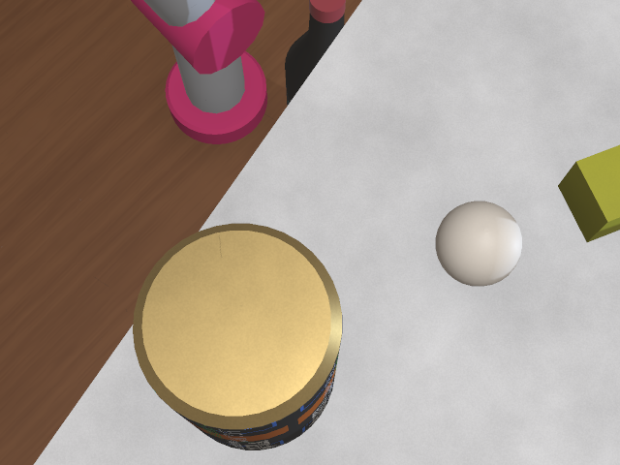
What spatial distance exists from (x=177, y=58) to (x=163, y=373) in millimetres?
635

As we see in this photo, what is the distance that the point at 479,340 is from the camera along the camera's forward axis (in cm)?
41.5

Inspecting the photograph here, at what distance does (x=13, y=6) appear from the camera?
41.51 inches

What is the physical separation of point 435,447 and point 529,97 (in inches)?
7.28

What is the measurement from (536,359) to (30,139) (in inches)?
29.35

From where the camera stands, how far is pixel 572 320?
0.42 meters

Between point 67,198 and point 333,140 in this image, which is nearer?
point 333,140

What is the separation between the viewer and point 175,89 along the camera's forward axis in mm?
981

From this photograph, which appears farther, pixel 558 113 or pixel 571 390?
pixel 558 113

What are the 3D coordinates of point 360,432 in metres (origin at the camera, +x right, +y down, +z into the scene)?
(0.023, 0.092, 0.402)

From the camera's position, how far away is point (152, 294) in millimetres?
309

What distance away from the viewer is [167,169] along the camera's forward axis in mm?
990

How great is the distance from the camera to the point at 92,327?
934 mm

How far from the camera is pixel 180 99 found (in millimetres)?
978

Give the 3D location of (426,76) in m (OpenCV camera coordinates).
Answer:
(0.061, -0.082, 0.457)

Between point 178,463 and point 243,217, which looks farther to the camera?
point 243,217

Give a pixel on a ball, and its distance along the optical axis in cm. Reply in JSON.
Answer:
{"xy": [479, 243], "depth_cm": 38.9}

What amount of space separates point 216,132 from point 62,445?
1.983 feet
